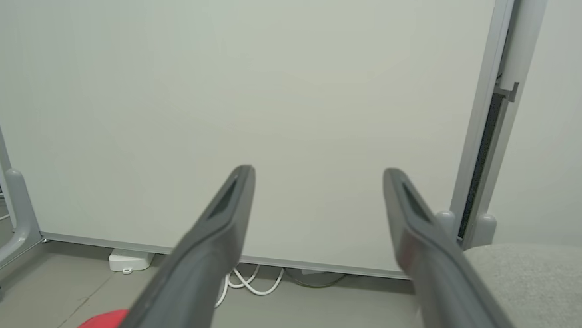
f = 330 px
Can you tell how far the spot at x=127, y=160 is from the camera? Answer in m. No need to be exact.
=> 0.72m
How far is the spot at x=457, y=64 from the spot at x=127, y=160? Answer in m. No need to be exact.
=> 0.68m
So is the spot at x=365, y=163 further from the camera than 0.5m, would you say? Answer yes or no.
=> Yes
